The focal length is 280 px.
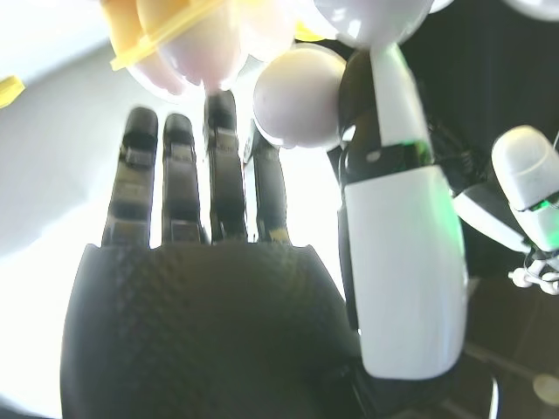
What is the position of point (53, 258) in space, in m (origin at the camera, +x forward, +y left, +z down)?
(0.306, 0.259, 0.039)

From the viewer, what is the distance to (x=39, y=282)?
0.304 meters

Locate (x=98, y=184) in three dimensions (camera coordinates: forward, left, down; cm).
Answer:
(31.4, 21.0, -4.7)

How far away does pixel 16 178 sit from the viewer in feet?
0.898

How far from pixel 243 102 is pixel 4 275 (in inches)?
13.73

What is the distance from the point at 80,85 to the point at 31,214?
5.89 inches

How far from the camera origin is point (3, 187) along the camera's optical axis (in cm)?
27.0

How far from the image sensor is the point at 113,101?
0.305m

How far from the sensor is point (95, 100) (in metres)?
0.297

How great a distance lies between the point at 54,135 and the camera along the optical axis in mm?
284

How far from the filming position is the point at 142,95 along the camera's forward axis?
0.318 meters

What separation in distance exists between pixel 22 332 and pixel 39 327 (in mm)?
18

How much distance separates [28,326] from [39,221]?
0.128 meters

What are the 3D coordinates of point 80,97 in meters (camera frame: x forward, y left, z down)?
(0.289, 0.217, -0.138)

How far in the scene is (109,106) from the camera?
0.304 metres

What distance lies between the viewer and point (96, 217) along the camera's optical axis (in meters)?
0.319

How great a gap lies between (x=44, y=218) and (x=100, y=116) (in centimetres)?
12.9

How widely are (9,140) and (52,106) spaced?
0.177 ft
